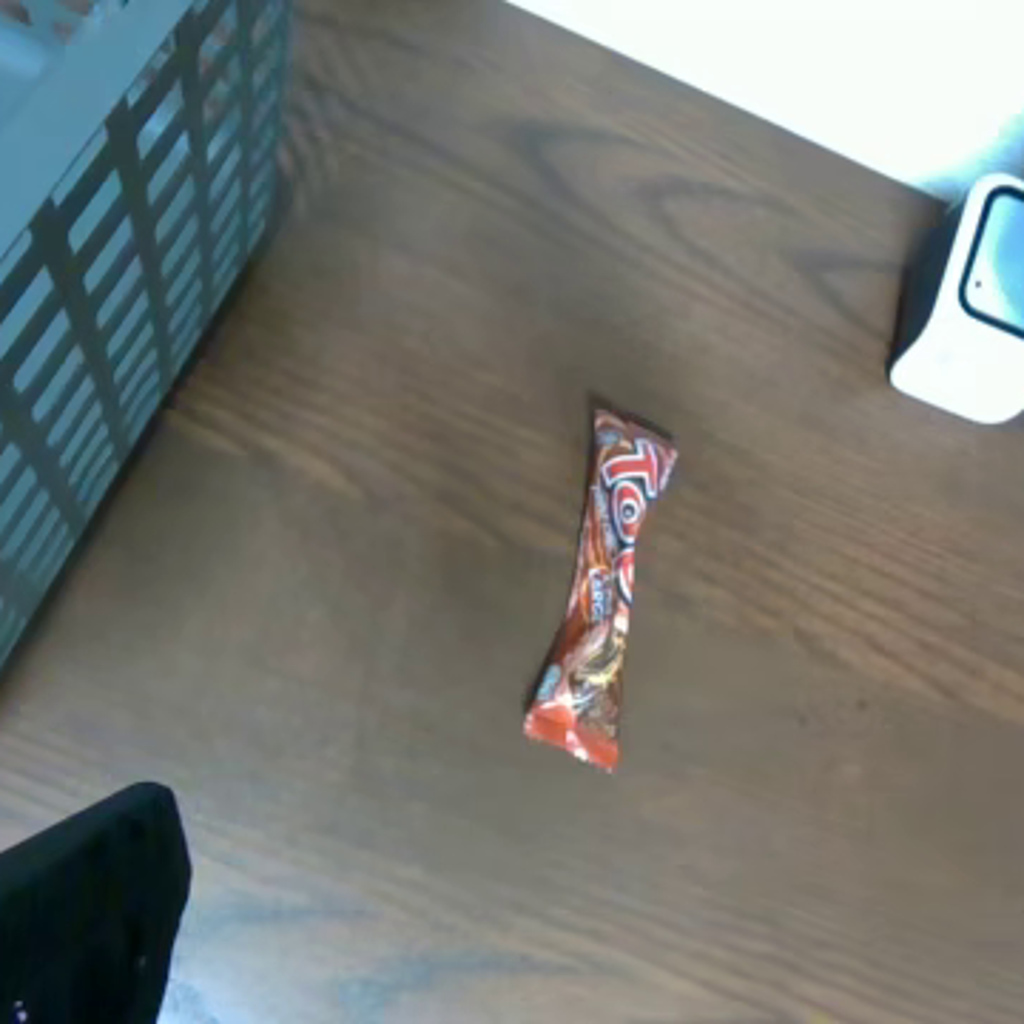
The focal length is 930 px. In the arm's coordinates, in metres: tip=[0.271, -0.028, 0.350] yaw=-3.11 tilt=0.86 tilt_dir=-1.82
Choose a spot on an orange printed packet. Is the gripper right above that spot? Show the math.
Orange printed packet: pixel (570, 721)
Spot straight below the gripper: (368, 848)
Error right in the picture ≈ 0.090 m
Error up in the picture ≈ 0.060 m
Picture right, in the arm's axes = (cos(yaw), sin(yaw)) = (cos(-3.11), sin(-3.11)) = (-1.000, -0.032)
Picture up, in the arm's axes = (-sin(yaw), cos(yaw)) = (0.032, -1.000)
Move = error right * picture right + error up * picture up = 0.090 * (-1.000, -0.032) + 0.060 * (0.032, -1.000) = (-0.088, -0.063) m
New position = tip + move = (0.271, -0.028) + (-0.088, -0.063) = (0.183, -0.091) m
Distance to move = sqrt((-0.088)^2 + (-0.063)^2) = 0.108 m
Lined up (within 0.02 m)? 0.108 >= 0.02, so no
